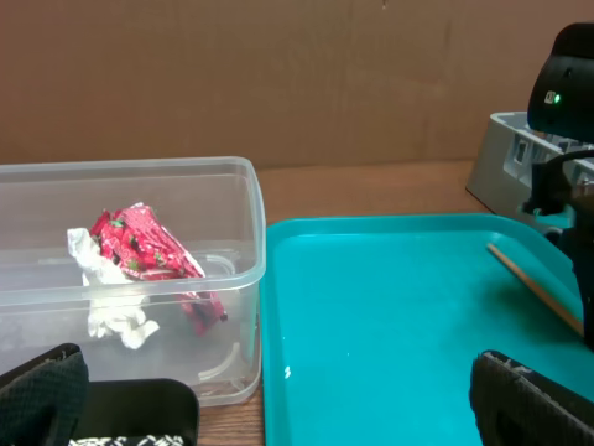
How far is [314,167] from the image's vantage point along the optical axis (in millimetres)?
623

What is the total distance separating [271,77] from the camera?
55.5cm

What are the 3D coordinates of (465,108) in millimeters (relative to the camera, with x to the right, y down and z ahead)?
(257, -174, 620)

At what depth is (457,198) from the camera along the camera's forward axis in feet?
1.78

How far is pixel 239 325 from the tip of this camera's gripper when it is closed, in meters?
0.16

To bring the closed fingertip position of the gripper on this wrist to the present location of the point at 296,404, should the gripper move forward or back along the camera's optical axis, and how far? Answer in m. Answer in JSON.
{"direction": "forward", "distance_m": 0.172}

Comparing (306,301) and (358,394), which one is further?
(306,301)

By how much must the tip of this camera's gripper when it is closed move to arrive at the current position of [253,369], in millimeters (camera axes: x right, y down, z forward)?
(-26, 68, 182)

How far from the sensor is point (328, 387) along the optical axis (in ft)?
0.92

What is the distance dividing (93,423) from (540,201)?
0.36 m

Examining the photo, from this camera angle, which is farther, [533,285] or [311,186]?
[311,186]

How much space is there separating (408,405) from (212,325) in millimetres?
142

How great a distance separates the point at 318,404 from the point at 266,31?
455 mm

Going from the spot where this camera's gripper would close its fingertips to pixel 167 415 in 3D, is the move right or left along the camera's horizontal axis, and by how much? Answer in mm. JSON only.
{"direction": "left", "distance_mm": 72}

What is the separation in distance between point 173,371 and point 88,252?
100mm

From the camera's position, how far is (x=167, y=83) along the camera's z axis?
541 millimetres

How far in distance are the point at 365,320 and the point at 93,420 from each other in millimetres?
210

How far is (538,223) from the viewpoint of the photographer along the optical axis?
0.44 m

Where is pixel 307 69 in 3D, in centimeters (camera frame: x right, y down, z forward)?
(1.4, -21.1, 55.6)

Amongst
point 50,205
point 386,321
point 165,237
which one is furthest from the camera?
point 50,205

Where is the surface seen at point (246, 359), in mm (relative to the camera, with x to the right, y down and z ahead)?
(-34, 93, 271)

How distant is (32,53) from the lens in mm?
501

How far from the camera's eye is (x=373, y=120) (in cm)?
60.7

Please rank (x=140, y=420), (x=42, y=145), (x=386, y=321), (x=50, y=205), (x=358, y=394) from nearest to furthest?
(x=140, y=420) → (x=358, y=394) → (x=386, y=321) → (x=50, y=205) → (x=42, y=145)

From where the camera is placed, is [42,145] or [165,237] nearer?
[165,237]

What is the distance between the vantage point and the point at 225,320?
0.24m

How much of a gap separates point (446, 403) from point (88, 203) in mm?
337
